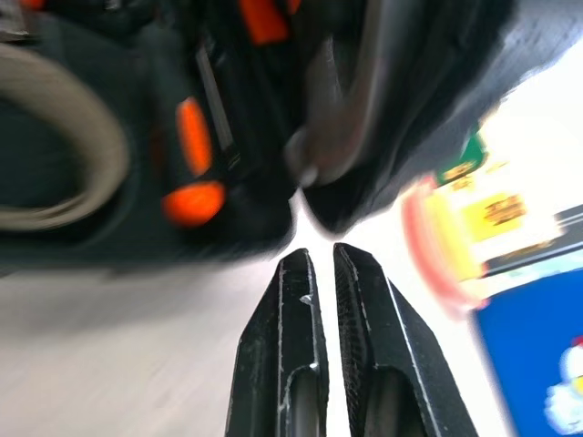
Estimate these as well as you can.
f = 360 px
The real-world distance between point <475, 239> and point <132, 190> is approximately 15.7 in.
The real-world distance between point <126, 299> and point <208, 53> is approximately 3.6 in.
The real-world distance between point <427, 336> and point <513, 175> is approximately 16.2 in.
